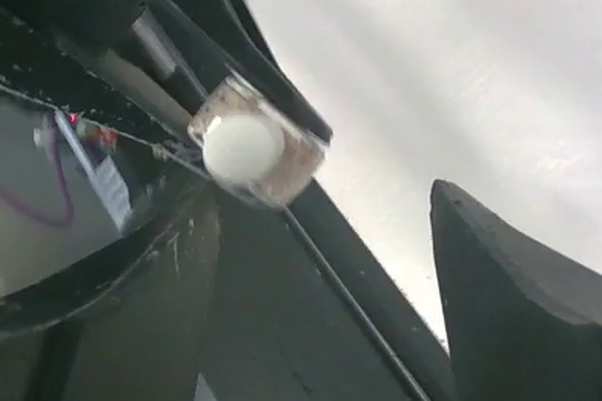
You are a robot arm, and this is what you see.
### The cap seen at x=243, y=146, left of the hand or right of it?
left

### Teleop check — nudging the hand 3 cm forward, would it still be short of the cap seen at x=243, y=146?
no

